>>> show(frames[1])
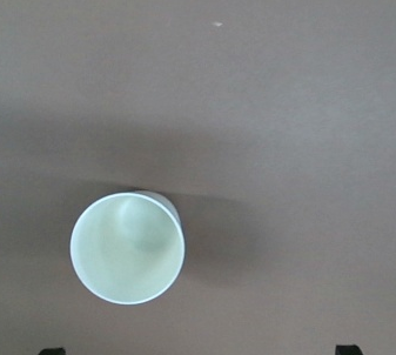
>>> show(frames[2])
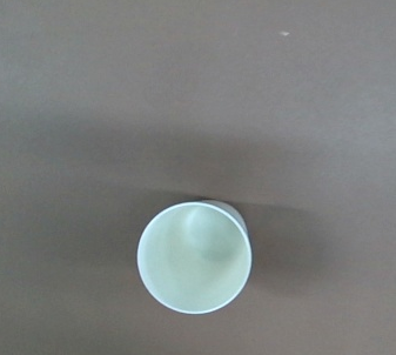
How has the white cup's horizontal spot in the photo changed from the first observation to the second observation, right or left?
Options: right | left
right
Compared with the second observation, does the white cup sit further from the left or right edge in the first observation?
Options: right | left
right
